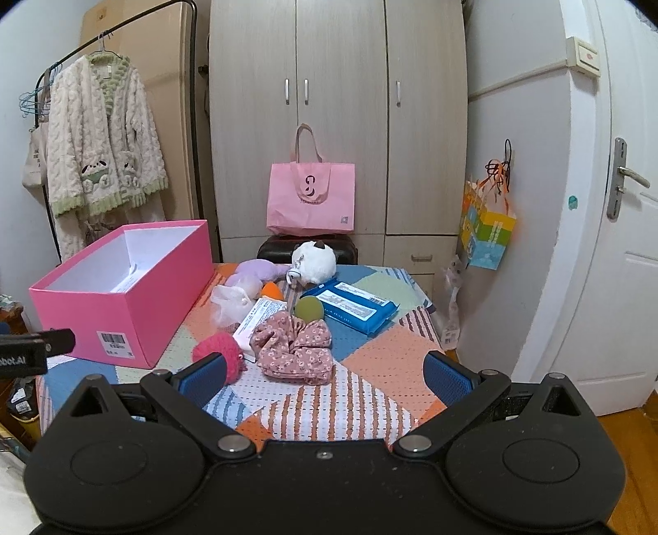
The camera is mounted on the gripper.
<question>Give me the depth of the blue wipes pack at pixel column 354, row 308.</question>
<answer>Around 43 cm.</answer>
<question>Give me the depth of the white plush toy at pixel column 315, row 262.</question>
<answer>Around 50 cm.</answer>
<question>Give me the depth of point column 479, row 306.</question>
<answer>Around 108 cm.</answer>
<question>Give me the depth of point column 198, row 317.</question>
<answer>Around 44 cm.</answer>
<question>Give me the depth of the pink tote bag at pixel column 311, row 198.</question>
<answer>Around 107 cm.</answer>
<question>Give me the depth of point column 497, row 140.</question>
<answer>Around 87 cm.</answer>
